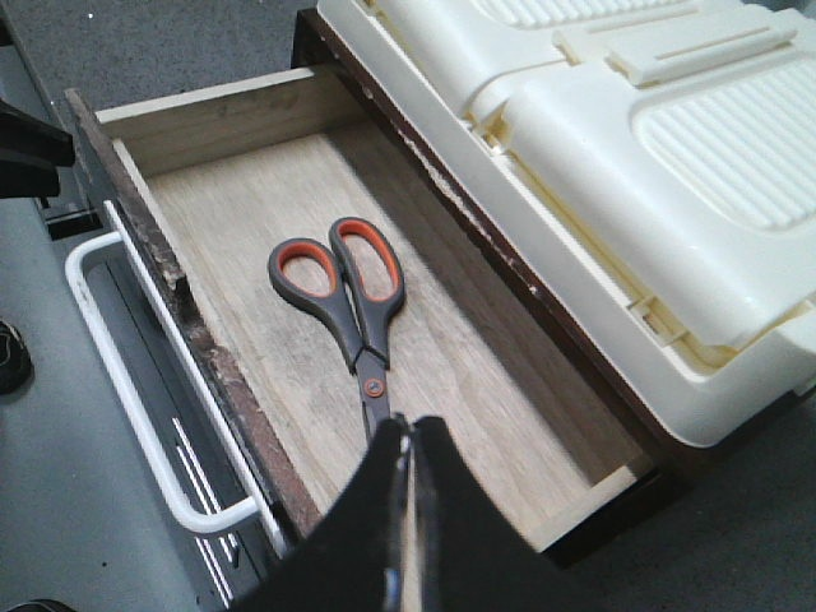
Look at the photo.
Imagine a barrier running down the right edge of the frame. Which would be nearer to it sideways, the white handle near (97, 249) or the scissors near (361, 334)?
Answer:
the scissors
Which way do you tap the scissors, left or right in this view, to close the gap between it and the white handle?
Answer:
left
Where should a robot be, right or left of the drawer near (227, 171), to push it away from the side edge of the picture it's nearest?
Answer:
left
